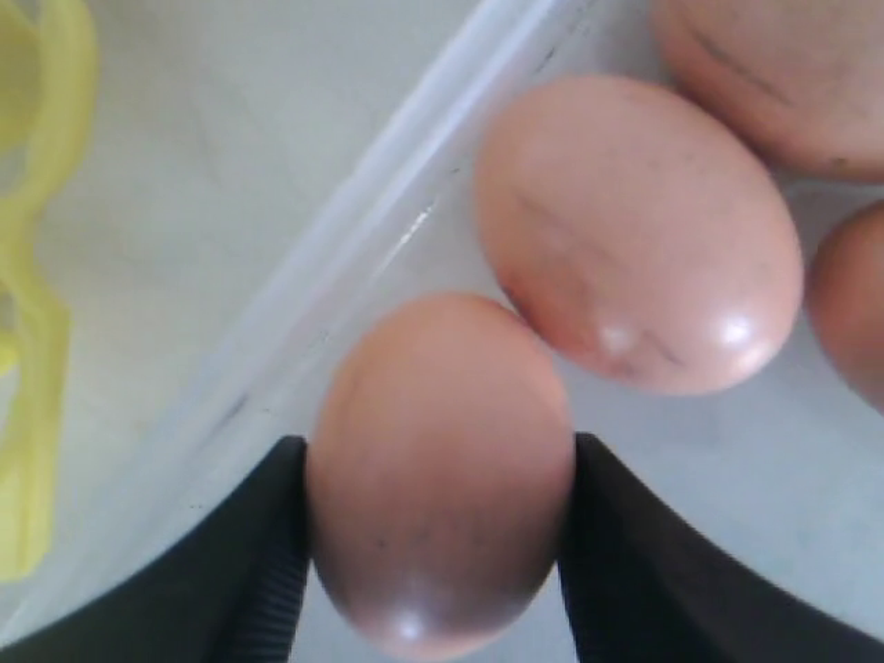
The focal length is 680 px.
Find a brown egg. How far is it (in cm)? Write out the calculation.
Position in the image: (439, 459)
Edges: (307, 477), (572, 477)
Span in the image = 572 - 307 = 265 px
True span: about 4.0 cm
Distance = focal length * true span / span in the image = 680 * 4.0 / 265 = 10.3 cm
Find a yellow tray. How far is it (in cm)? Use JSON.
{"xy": [50, 51], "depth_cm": 12.9}
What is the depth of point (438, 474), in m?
0.097
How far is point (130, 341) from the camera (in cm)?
14.5
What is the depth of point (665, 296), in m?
0.093
